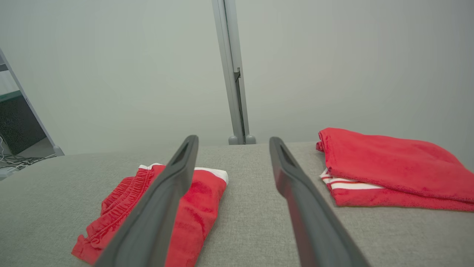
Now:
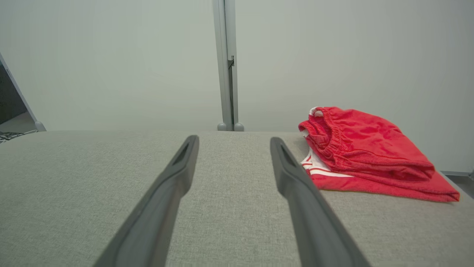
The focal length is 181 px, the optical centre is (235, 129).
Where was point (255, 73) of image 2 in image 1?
[262, 83]
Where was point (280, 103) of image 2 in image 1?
[291, 111]
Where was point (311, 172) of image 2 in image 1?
[332, 186]
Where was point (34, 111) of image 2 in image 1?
[52, 136]
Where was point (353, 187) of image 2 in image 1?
[383, 202]
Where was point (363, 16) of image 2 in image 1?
[371, 14]
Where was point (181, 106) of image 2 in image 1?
[190, 122]
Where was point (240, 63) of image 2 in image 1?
[246, 74]
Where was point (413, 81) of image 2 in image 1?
[433, 76]
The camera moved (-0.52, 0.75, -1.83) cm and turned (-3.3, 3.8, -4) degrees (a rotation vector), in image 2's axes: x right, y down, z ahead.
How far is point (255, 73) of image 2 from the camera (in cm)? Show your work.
Same point in image 1: (262, 83)
Lens distortion: small
With the camera's turn undone = (262, 83) rotated by (3.3, -3.8, 4) degrees = (254, 74)
Parallax in x = 254 - 255 = -1 px, too small to triangulate
Depth ≈ 63.9 cm
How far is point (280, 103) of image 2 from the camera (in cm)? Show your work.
Same point in image 1: (291, 111)
Lens distortion: small
With the camera's turn undone = (291, 111) rotated by (3.3, -3.8, 4) degrees = (280, 104)
Parallax in y = 104 - 103 = 1 px, too small to triangulate
Depth ≈ 68.0 cm
